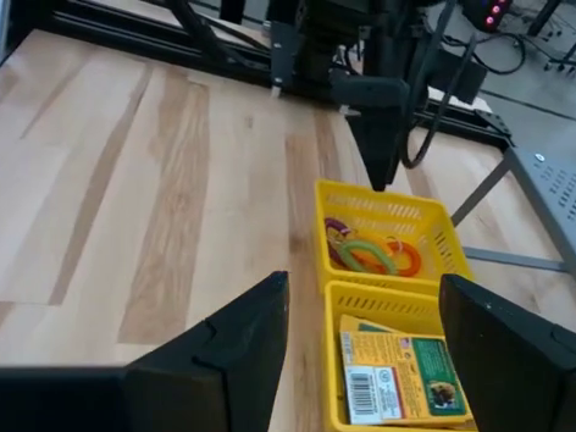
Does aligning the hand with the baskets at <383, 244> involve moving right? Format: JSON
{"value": true}
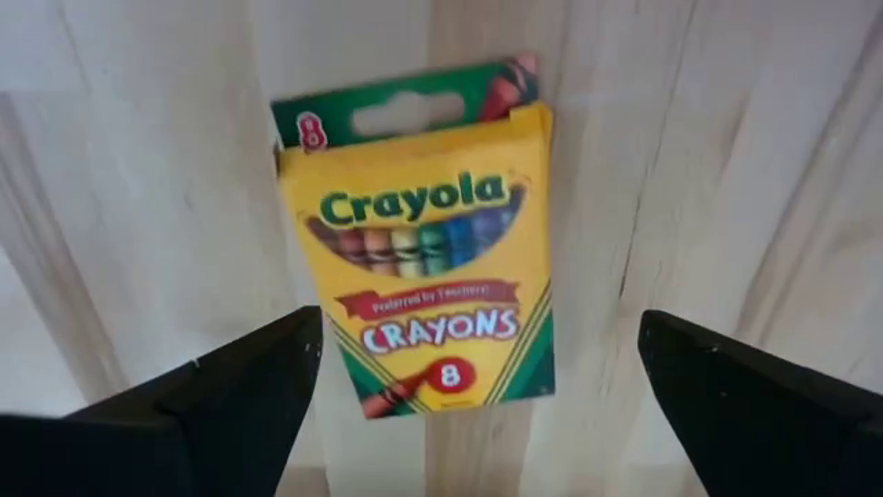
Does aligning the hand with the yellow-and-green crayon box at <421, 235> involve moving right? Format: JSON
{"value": false}
